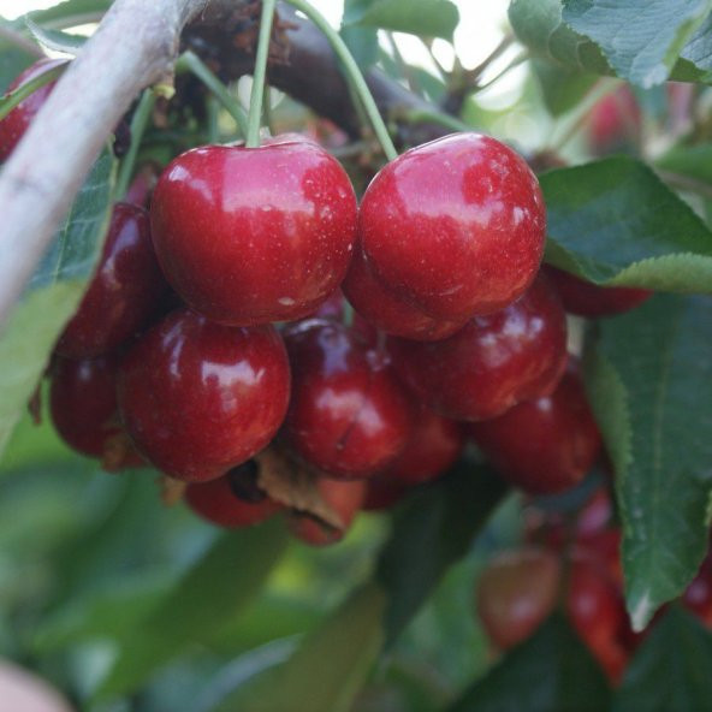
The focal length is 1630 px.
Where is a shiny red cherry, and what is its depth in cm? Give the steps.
Pixel: (255, 229)
Edges: (154, 238), (354, 221)
Apparent size = √((354 − 154)² + (238 − 221)²) = 201 px
Physical size ≈ 2.5 cm
Depth = focal length × physical size / apparent size = 1630 × 2.5 / 201 = 20.3 cm
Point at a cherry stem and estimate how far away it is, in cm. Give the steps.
Pixel: (135, 142)
Edges: (118, 199), (149, 89)
Apparent size = √((149 − 118)² + (199 − 89)²) = 114 px
Physical size ≈ 1.7 cm
Depth = focal length × physical size / apparent size = 1630 × 1.7 / 114 = 24.3 cm
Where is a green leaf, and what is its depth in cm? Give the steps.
Pixel: (197, 604)
Edges: (99, 698), (282, 524)
Apparent size = √((282 − 99)² + (698 − 524)²) = 253 px
Physical size ≈ 5.3 cm
Depth = focal length × physical size / apparent size = 1630 × 5.3 / 253 = 34.1 cm
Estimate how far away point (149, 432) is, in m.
0.230
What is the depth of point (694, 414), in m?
0.262
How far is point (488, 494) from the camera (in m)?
0.317
